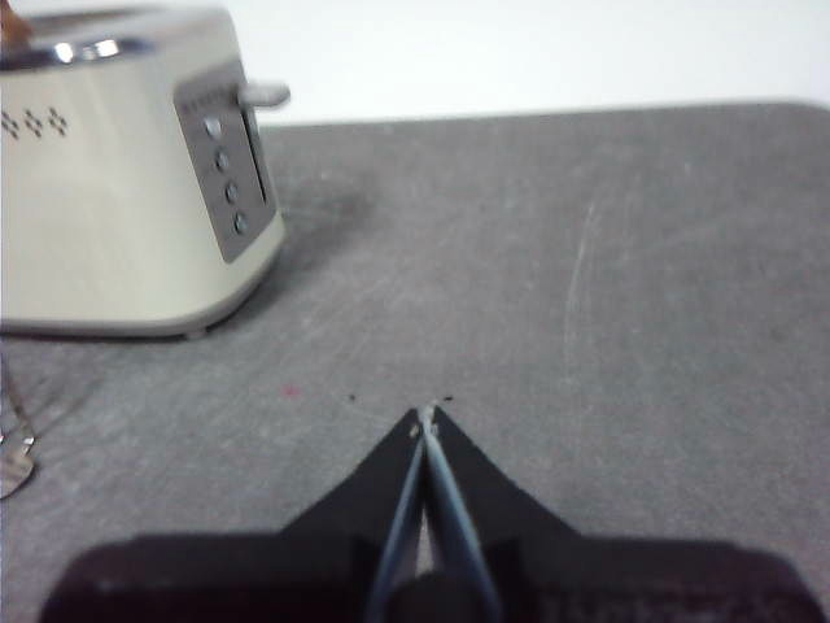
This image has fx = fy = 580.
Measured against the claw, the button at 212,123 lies left.
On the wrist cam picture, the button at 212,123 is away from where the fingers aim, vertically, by forty-nine millimetres up.
